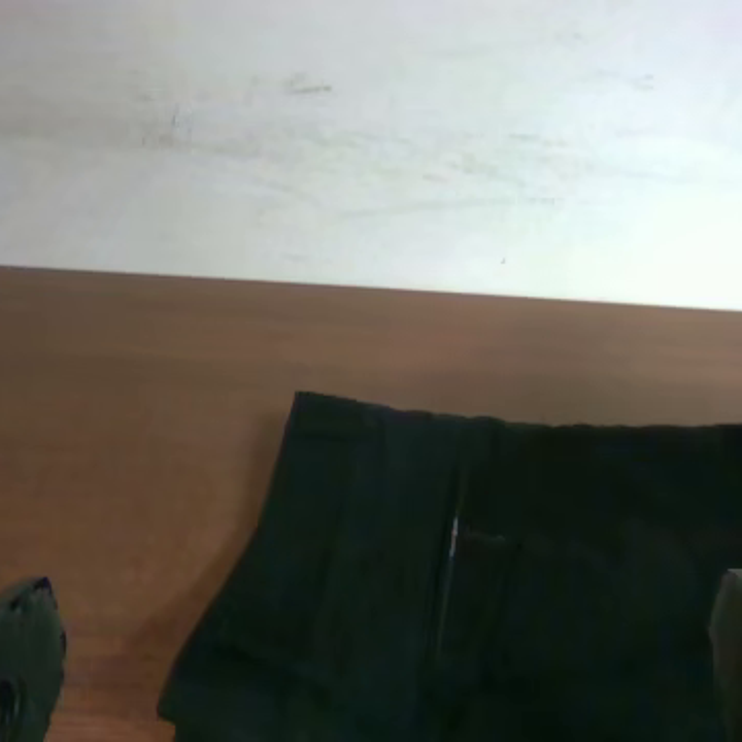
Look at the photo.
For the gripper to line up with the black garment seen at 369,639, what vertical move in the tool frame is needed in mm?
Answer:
down by 161mm
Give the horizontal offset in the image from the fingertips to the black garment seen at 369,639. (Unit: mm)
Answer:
left by 9mm
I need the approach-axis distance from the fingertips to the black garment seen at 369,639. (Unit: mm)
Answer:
140mm
